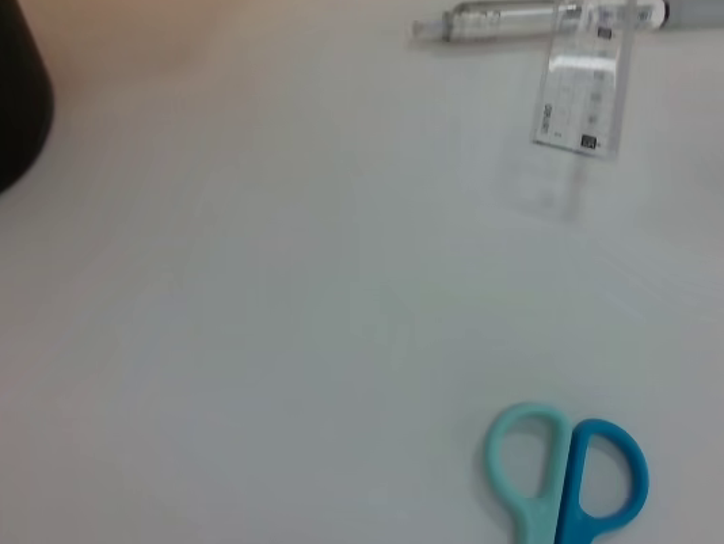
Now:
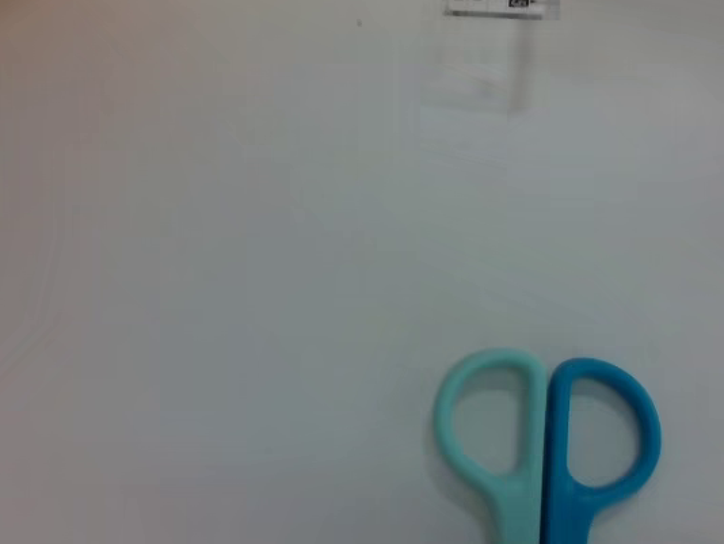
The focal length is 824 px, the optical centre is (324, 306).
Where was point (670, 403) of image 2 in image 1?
[657, 464]
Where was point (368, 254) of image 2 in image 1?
[445, 314]
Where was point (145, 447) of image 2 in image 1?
[259, 437]
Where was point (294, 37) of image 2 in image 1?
[407, 133]
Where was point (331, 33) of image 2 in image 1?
[435, 135]
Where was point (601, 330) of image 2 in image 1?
[613, 401]
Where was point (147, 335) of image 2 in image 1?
[268, 350]
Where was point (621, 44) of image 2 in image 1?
[654, 183]
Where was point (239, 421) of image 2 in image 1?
[333, 428]
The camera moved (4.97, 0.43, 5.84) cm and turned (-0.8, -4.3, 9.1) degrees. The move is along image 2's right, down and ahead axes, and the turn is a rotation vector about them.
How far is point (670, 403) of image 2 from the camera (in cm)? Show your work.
Match in image 1: (657, 464)
Lens distortion: small
Corrected for the turn = (657, 464) rotated by (0.8, 4.3, -9.1) degrees = (751, 396)
Disparity in x = 751 − 670 = 81 px
Pixels from centre = 751 − 324 = 427 px
Depth = (focal length × move right − pixels from centre × move ahead) ÷ disparity = (824 × 4.97 − 427 × 5.84) ÷ 81 = (4095.28 − 2493.68) ÷ 81 = 1601.6 ÷ 81 = 19.8 cm
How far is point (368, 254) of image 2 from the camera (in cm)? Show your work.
Match in image 1: (445, 314)
Lens distortion: small
Corrected for the turn = (445, 314) rotated by (0.8, 4.3, -9.1) degrees = (508, 278)
Disparity in x = 508 − 368 = 140 px
Pixels from centre = 508 − 324 = 184 px
Depth = (focal length × move right − pixels from centre × move ahead) ÷ disparity = (824 × 4.97 − 184 × 5.84) ÷ 140 = (4095.28 − 1074.56) ÷ 140 = 3020.72 ÷ 140 = 21.6 cm
